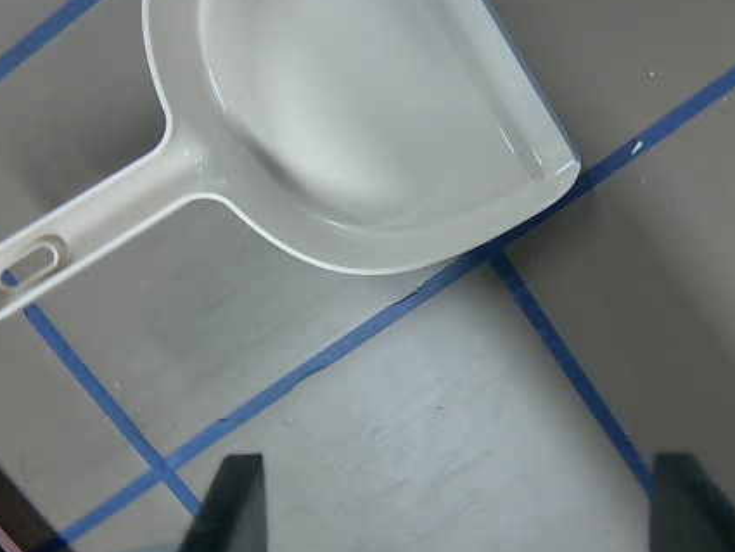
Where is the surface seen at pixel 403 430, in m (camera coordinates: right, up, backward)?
(0.022, -0.092, -0.481)

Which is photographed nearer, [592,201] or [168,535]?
[592,201]

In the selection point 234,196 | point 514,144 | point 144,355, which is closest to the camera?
point 234,196

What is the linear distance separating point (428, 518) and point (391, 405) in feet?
0.25

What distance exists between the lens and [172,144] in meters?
0.39

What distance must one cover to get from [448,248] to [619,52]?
141 millimetres

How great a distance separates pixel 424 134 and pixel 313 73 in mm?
68

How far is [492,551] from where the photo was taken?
0.49 meters

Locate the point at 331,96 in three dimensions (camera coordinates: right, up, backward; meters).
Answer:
(-0.019, 0.097, -0.439)

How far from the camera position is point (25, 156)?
45.8 cm

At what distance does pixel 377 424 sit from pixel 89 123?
236mm

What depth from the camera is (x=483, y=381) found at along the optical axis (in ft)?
1.55

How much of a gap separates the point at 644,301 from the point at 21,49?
0.37 metres

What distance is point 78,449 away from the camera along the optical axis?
19.43 inches

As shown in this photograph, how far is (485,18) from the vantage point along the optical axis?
1.397 feet

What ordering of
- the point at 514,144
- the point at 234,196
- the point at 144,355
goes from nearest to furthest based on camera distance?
the point at 234,196 → the point at 514,144 → the point at 144,355

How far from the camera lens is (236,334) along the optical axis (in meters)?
0.47

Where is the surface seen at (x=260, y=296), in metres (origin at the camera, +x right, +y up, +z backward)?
(-0.061, -0.012, -0.468)

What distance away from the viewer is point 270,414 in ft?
1.58

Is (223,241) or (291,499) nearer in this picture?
(223,241)

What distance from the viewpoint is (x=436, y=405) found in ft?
1.56

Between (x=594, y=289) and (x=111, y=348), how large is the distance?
0.28 m
